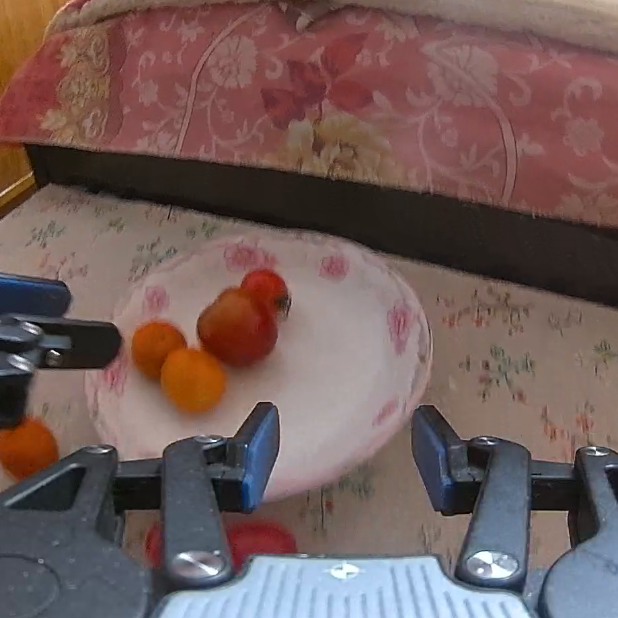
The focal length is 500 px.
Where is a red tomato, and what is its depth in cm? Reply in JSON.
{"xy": [265, 286], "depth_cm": 28.6}
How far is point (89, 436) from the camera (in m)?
0.25
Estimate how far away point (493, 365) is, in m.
0.27
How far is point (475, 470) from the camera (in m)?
0.10
